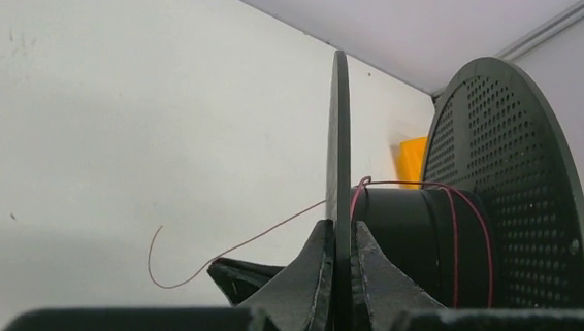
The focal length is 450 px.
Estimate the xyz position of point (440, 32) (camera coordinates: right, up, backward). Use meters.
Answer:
(0.297, 0.267, -0.871)

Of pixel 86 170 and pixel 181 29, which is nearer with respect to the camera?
pixel 86 170

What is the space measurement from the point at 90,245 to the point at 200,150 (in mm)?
183

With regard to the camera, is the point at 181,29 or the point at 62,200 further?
the point at 181,29

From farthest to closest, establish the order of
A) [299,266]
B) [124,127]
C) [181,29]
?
[181,29] → [124,127] → [299,266]

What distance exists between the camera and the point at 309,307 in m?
0.077

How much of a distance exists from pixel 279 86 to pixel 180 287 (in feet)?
1.211

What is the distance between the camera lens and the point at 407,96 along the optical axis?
38.75 inches

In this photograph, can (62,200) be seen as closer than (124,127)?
Yes

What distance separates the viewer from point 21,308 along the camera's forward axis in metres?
0.424

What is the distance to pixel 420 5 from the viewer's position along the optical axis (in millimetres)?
810

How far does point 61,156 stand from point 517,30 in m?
0.844

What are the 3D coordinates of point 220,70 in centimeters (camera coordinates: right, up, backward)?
(-10.3, 14.0, -68.5)

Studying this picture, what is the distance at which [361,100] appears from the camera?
2.863ft

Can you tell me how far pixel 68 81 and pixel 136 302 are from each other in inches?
10.19

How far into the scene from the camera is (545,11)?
834mm

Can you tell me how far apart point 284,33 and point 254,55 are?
10.4 centimetres

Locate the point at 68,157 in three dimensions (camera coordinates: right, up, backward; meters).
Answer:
(-0.232, 0.008, -0.505)

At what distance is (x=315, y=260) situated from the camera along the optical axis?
4.11 inches

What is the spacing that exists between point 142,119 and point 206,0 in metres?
0.259

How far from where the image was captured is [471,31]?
875 mm

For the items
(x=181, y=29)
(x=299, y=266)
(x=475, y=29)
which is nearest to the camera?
(x=299, y=266)

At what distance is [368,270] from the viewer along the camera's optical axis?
0.314 feet
